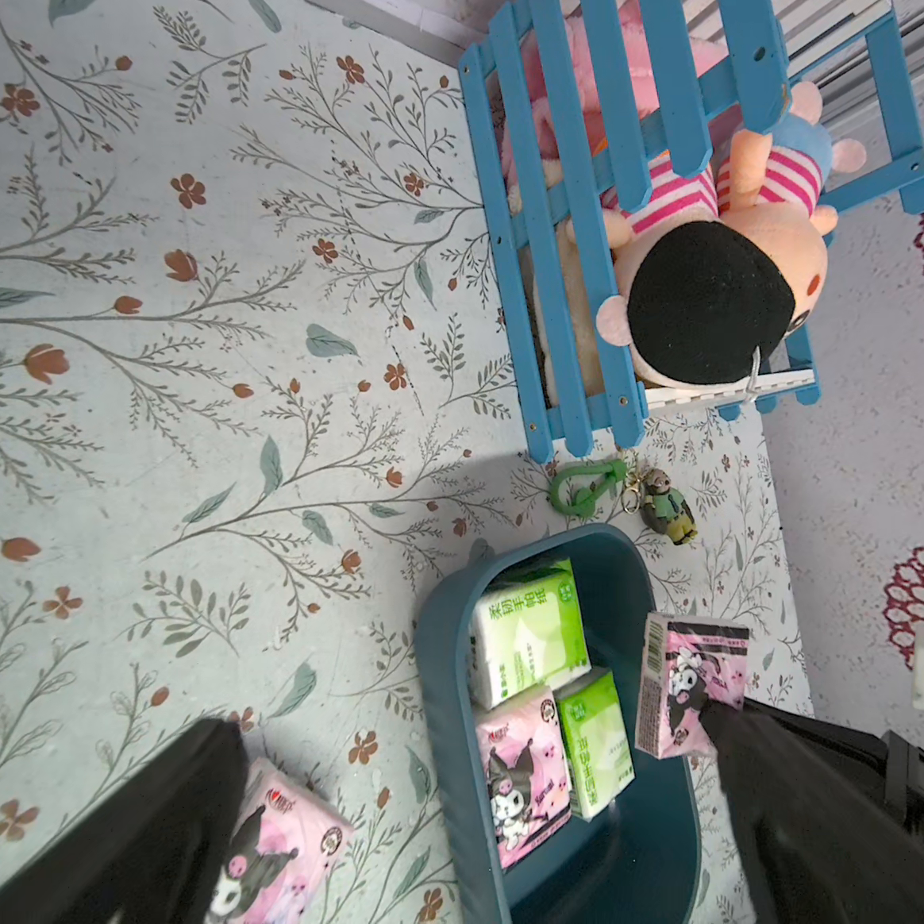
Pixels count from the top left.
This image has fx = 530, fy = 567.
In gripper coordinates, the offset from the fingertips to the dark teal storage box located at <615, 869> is 8 centimetres right, 33 centimetres down and 14 centimetres forward.
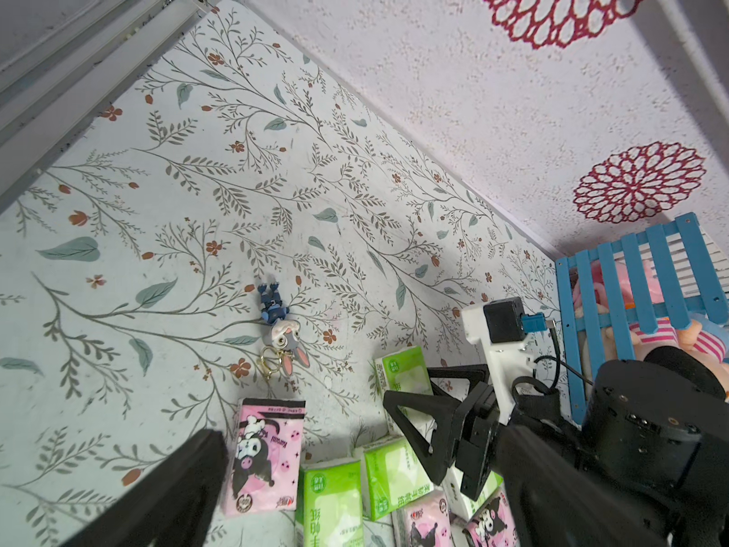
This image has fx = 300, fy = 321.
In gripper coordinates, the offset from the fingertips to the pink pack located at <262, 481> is 8 centimetres left, 15 centimetres down and 8 centimetres forward.
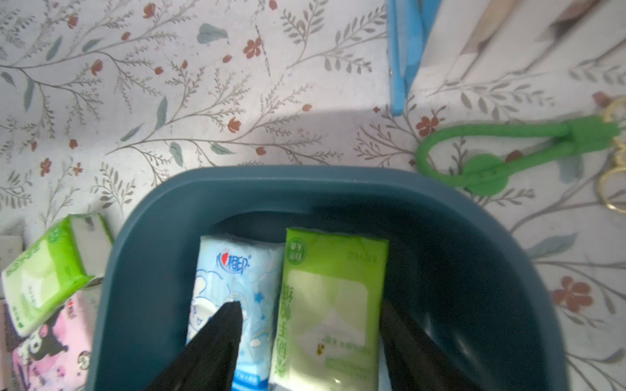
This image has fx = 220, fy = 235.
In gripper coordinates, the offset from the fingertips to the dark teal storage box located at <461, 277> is 6 centimetres right, 2 centimetres up and 1 centimetre forward.
